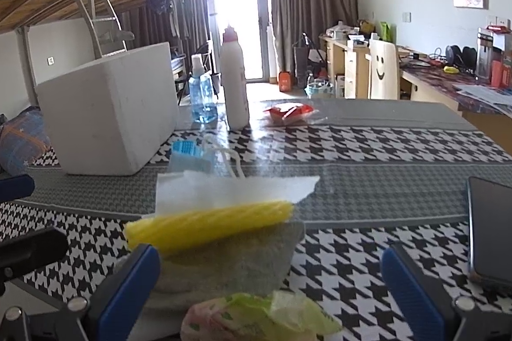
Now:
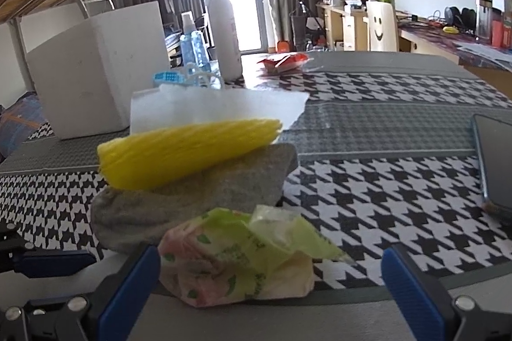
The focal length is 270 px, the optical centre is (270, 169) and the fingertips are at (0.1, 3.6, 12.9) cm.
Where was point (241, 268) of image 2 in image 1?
[258, 338]
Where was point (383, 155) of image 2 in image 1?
[382, 224]
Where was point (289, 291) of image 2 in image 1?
out of view
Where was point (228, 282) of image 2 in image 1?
out of view
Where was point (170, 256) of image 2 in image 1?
[195, 326]
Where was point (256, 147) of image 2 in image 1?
[269, 225]
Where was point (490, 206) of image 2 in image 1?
[474, 275]
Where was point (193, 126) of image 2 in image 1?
[215, 211]
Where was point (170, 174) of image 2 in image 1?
[189, 245]
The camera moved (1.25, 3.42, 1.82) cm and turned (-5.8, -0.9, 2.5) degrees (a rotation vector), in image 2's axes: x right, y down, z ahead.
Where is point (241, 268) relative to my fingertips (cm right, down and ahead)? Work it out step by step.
Same point in image 1: (258, 338)
Lens distortion: too large to triangulate
Estimated depth ≈ 11.7 cm
Right of the camera ≈ -1.3 cm
Down from the camera ≈ 4.5 cm
From the fingertips = (right, down, depth) - fingertips = (-1.3, 4.5, 11.7) - (0.1, 3.6, 12.9) = (-1.4, 0.9, -1.2) cm
Between the fingers? yes
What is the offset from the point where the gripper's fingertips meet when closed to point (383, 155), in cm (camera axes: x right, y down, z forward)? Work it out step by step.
Same point in image 1: (382, 224)
Lens distortion: too large to triangulate
Estimated depth ≈ 21.4 cm
Right of the camera ≈ 9.6 cm
Down from the camera ≈ -1.2 cm
From the fingertips = (right, down, depth) - fingertips = (9.6, -1.2, 21.4) - (0.1, 3.6, 12.9) = (9.5, -4.8, 8.5) cm
Between the fingers? no
